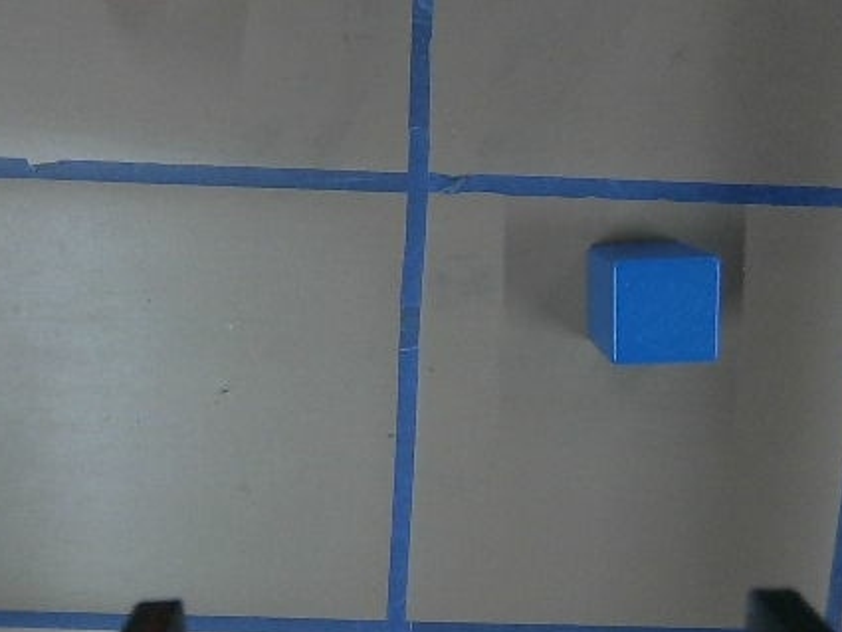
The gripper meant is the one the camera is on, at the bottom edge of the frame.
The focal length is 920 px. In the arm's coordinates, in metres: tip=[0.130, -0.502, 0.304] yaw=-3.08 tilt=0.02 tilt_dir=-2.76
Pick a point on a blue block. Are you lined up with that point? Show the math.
Blue block: pixel (654, 292)
Spot straight below the gripper: (405, 335)
Gap right in the image: about 0.110 m
Gap up in the image: about 0.025 m
Image right, in the arm's axes = (cos(yaw), sin(yaw)) = (cos(-3.08), sin(-3.08)) = (-0.998, -0.062)
Image up, in the arm's axes = (-sin(yaw), cos(yaw)) = (0.062, -0.998)
Move = gap right * image right + gap up * image up = 0.110 * (-0.998, -0.062) + 0.025 * (0.062, -0.998) = (-0.108, -0.032) m
New position = tip + move = (0.130, -0.502) + (-0.108, -0.032) = (0.022, -0.534) m
Length of the move = sqrt((-0.108)^2 + (-0.032)^2) = 0.113 m
Lined up (within 0.02 m)? 0.113 >= 0.02, so no
